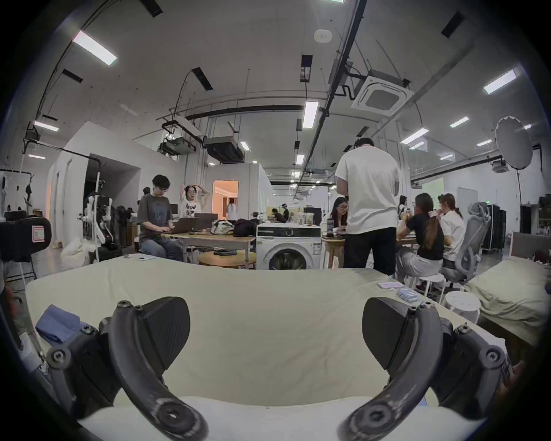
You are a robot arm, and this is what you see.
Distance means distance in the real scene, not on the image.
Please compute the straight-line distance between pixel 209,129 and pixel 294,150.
Estimated: 461 centimetres.
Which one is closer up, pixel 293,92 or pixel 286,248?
Pixel 286,248 is closest.
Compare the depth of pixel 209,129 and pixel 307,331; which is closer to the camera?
That would be pixel 307,331.
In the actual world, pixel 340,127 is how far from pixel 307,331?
Roughly 824 centimetres.
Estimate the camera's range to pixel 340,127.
Its depth is about 651 centimetres.
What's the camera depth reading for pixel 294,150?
Depth: 832 centimetres.
